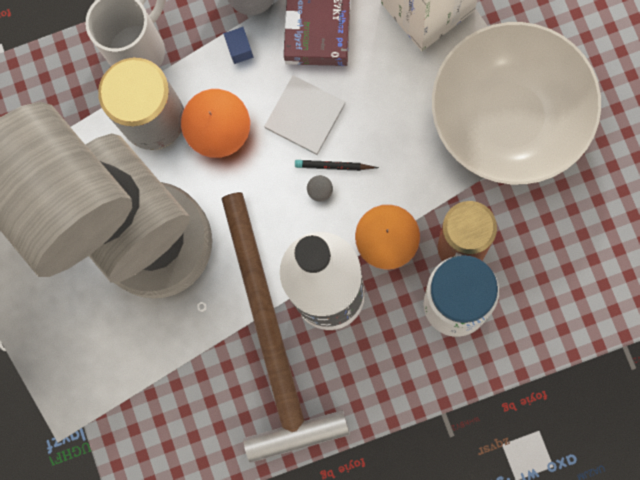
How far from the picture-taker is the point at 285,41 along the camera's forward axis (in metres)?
1.29

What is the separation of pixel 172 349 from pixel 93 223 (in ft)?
1.25

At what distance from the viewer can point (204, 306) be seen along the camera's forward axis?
127.2cm

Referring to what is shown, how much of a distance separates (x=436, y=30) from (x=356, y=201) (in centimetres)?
20.7

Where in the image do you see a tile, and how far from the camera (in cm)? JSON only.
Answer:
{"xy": [305, 114], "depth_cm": 129.7}

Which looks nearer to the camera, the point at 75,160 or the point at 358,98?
the point at 75,160

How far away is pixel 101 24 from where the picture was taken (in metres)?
1.28

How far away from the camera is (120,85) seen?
47.63 inches

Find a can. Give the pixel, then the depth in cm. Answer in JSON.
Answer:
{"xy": [467, 231], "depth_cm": 114.0}

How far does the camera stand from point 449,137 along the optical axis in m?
1.26

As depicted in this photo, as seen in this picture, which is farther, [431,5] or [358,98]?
[358,98]

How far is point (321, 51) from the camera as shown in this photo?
1.29 meters

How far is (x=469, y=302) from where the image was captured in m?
1.12

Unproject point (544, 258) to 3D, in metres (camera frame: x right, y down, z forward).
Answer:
(0.245, 0.020, 1.265)

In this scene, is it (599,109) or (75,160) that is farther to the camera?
(599,109)

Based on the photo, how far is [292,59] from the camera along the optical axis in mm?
1299

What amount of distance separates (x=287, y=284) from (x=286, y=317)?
201mm

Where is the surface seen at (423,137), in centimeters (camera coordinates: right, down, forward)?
(11.5, -11.4, 129.5)

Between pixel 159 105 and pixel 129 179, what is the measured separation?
0.576ft
